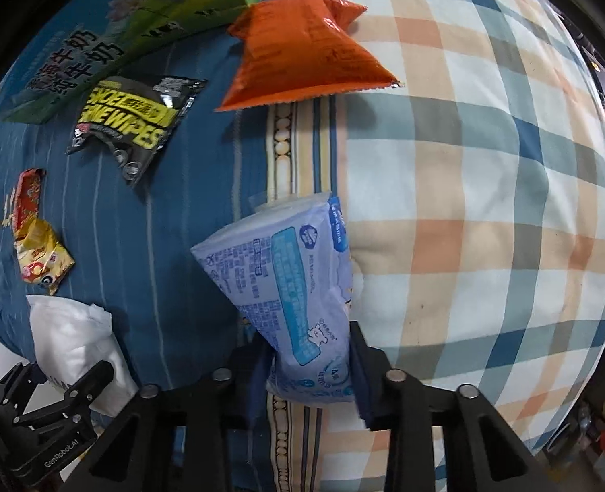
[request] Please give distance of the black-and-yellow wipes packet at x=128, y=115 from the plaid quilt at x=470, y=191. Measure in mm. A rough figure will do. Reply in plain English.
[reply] Straight line: 228mm.
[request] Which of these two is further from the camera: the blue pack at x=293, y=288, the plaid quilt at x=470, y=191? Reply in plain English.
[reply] The plaid quilt, it's more distant.
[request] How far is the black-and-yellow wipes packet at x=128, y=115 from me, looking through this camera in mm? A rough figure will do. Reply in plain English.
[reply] That's 128mm.
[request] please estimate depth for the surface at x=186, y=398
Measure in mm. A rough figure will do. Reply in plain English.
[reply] 65mm or so.
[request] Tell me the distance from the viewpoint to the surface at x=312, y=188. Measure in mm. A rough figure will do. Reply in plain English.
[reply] The depth is 125mm.
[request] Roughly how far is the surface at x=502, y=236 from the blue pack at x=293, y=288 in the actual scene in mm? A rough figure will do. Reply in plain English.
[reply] approx 126mm
